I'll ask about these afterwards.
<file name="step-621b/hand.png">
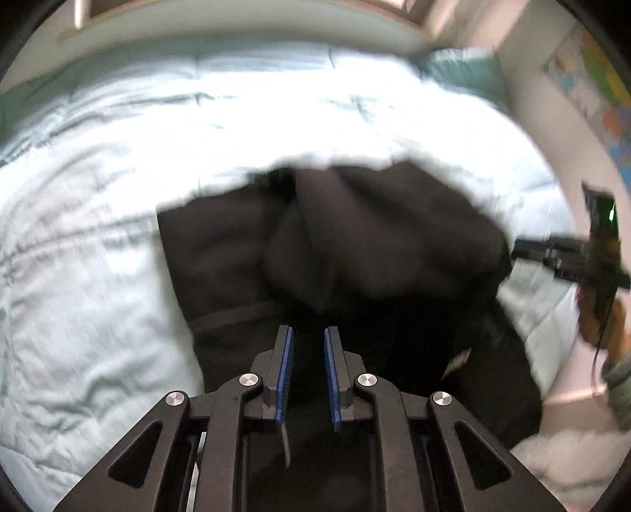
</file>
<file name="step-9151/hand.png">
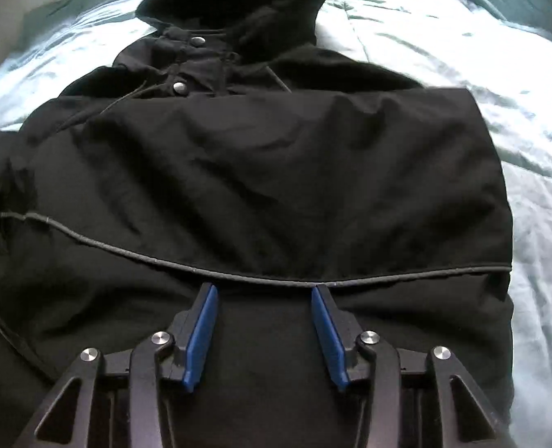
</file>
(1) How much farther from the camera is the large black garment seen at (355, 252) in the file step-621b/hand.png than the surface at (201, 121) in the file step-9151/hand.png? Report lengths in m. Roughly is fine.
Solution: 0.04 m
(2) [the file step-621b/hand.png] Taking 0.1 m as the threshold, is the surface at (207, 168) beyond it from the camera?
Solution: Yes
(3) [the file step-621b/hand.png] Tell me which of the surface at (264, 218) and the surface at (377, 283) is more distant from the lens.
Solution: The surface at (264, 218)
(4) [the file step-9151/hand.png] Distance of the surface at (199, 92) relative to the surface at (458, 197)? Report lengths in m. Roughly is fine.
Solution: 0.19 m
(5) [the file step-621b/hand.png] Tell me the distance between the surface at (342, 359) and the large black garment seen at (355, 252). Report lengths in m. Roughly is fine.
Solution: 0.09 m
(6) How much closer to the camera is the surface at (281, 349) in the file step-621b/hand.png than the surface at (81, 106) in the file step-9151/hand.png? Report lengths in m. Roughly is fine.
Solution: 0.08 m
